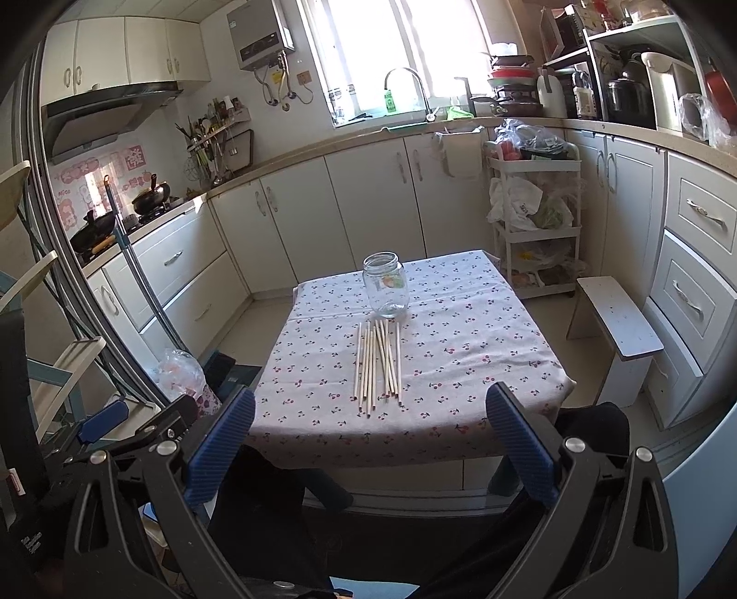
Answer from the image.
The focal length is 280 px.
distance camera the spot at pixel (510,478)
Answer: roughly 0.497 meters
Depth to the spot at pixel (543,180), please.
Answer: roughly 0.874 meters
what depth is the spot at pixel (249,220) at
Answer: roughly 1.413 meters
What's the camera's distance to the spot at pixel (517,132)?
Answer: roughly 0.816 meters
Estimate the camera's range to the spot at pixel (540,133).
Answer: roughly 0.775 meters
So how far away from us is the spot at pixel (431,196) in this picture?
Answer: roughly 1.193 meters
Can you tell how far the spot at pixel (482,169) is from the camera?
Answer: roughly 1.029 meters
